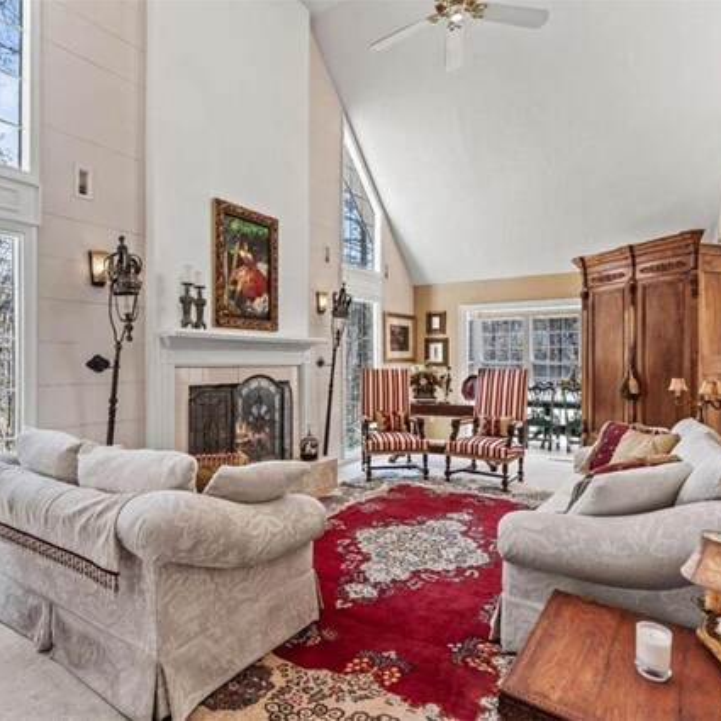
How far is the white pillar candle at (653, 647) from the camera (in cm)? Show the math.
Edge pixels: (654, 621), (652, 680)
True size ~ 16.2 cm
Size in the image = sqrt((654 - 652)**2 + (680 - 621)**2) = 59 px
Focal length ~ 530 px
Distance from the camera = focal length * true size / size in the image = 530 * 16.2 / 59 = 145.5 cm
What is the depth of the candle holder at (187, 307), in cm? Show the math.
Edge pixels: (185, 281), (185, 328)
True size ~ 37.4 cm
Size in the image = 328 - 281 = 47 px
Distance from the camera = focal length * true size / size in the image = 530 * 37.4 / 47 = 421.7 cm
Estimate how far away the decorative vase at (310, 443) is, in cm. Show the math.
Edge pixels: (309, 425), (309, 461)
True size ~ 34.7 cm
Size in the image = 461 - 425 = 36 px
Distance from the camera = focal length * true size / size in the image = 530 * 34.7 / 36 = 510.9 cm
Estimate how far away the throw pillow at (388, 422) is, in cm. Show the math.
Edge pixels: (374, 421), (405, 421)
True size ~ 35.1 cm
Size in the image = 405 - 374 = 31 px
Distance from the camera = focal length * true size / size in the image = 530 * 35.1 / 31 = 600.1 cm
